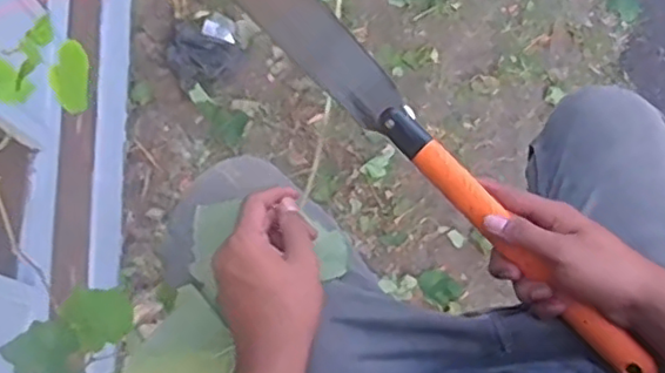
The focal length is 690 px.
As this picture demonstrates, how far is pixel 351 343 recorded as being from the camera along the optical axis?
60.1cm

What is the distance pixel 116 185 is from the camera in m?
2.402

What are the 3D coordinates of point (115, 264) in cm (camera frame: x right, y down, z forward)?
(-67.8, 24.3, 233.0)

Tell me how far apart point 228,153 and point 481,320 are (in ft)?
6.862

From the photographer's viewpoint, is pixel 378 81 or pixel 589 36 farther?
pixel 589 36

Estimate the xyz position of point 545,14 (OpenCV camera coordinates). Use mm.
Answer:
(837, -676, 2615)

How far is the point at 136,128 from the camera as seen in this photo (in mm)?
2603

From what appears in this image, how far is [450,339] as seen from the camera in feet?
1.990

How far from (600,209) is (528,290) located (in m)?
0.113

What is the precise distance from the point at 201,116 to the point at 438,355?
2.124 m

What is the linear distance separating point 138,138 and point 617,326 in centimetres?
227.4

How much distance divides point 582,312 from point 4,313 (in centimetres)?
153.7

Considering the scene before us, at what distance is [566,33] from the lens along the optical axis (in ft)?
8.465

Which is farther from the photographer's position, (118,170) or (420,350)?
(118,170)

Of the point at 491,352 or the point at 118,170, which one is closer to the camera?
the point at 491,352

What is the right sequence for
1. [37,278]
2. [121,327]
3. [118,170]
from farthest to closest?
1. [118,170]
2. [37,278]
3. [121,327]

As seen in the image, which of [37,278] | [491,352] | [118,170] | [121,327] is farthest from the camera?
[118,170]

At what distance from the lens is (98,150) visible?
2.301 metres

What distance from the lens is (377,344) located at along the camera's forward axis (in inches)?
23.79

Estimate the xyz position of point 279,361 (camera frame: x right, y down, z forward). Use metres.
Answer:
(-0.039, 0.133, 0.548)

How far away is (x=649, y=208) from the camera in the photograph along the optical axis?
61.0cm

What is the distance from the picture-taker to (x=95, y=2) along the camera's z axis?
238.9 cm

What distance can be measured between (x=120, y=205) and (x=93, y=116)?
310mm
